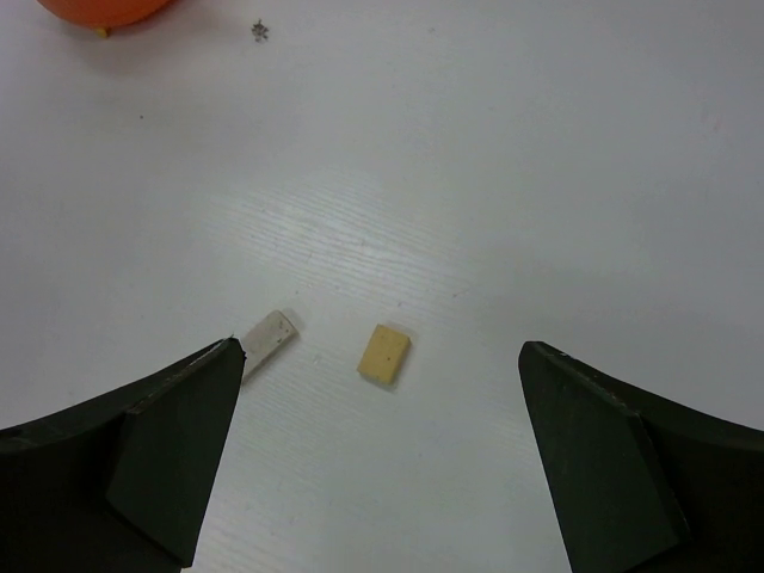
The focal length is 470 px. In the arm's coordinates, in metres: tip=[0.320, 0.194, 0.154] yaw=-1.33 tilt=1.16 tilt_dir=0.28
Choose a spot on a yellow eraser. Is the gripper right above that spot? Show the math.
Yellow eraser: at (386, 352)
Where the gripper would land: (407, 391)
Error right in the image ≈ -0.012 m
Error up in the image ≈ 0.023 m
Image right, in the arm's axes = (cos(yaw), sin(yaw)) = (cos(-1.33), sin(-1.33)) = (0.238, -0.971)
Image up, in the arm's axes = (-sin(yaw), cos(yaw)) = (0.971, 0.238)
Move = error right × image right + error up × image up = -0.012 × (0.238, -0.971) + 0.023 × (0.971, 0.238) = (0.019, 0.017) m
Target = tip + move = (0.320, 0.194) + (0.019, 0.017) = (0.339, 0.211) m
Length of the move = √(0.019² + 0.017²) = 0.025 m
Lined up (within 0.02 m)? 0.025 ≥ 0.02, so no
